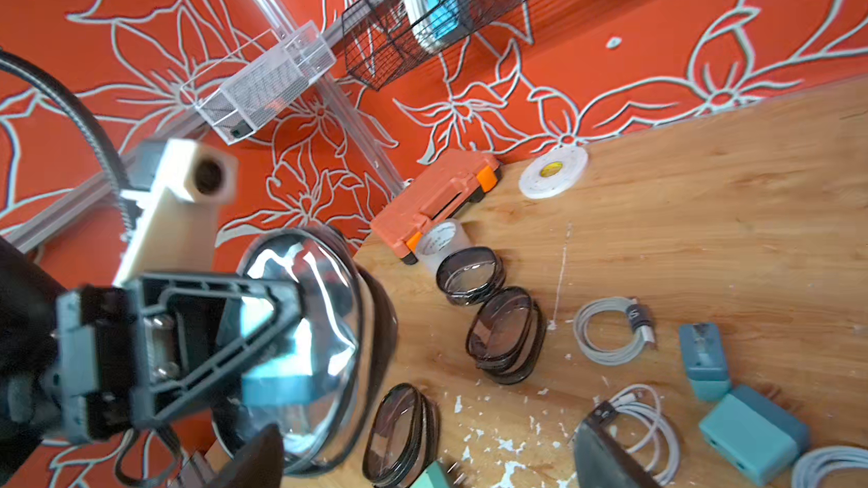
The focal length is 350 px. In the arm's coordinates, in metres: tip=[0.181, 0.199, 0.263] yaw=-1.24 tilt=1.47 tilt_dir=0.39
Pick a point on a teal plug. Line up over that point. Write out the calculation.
Teal plug: at (750, 429)
Going straight down, the gripper lands: below the image
Error right in the image ~ 0.112 m
Error up in the image ~ 0.081 m
Image right, in the arm's axes = (cos(yaw), sin(yaw)) = (cos(-1.24), sin(-1.24)) = (0.325, -0.946)
Image up, in the arm's axes = (-sin(yaw), cos(yaw)) = (0.946, 0.325)
Move = error right * image right + error up * image up = 0.112 * (0.325, -0.946) + 0.081 * (0.946, 0.325) = (0.113, -0.080) m
Target = tip + move = (0.181, 0.199) + (0.113, -0.080) = (0.294, 0.119) m
Length of the move = sqrt(0.113**2 + (-0.080)**2) = 0.138 m
Already lined up (within 0.02 m)? 0.138 >= 0.02, so no
